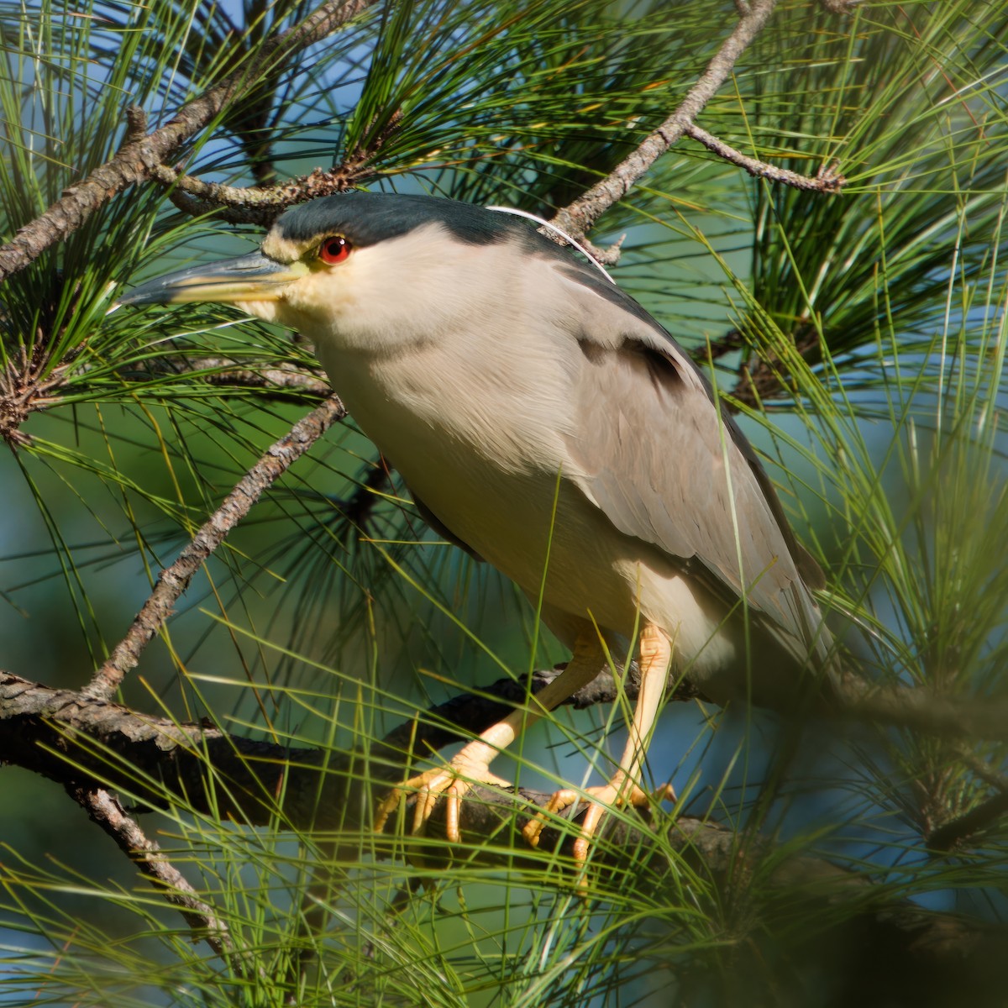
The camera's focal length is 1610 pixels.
Q: The black-crowned night heron — depth? Measure in centimeters. Roughly is fine.
A: approx. 65 cm
